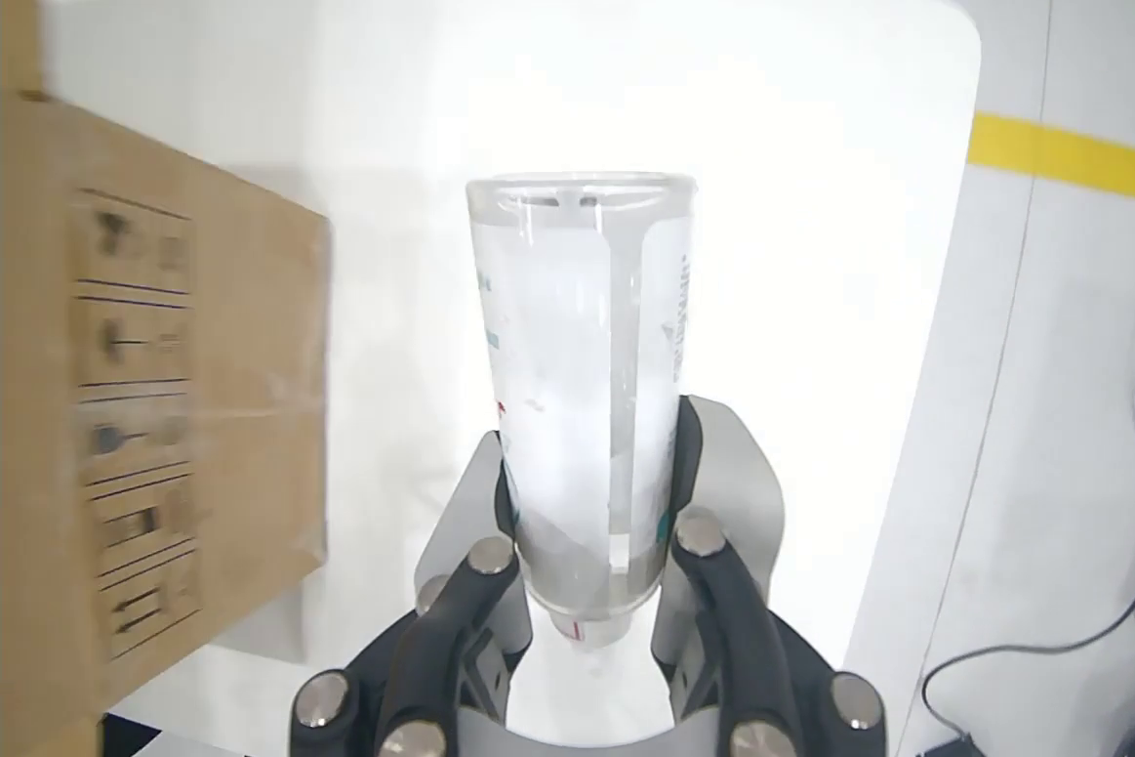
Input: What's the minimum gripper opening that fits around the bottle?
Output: approximately 3.5 centimeters
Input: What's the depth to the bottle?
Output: approximately 7.9 centimeters
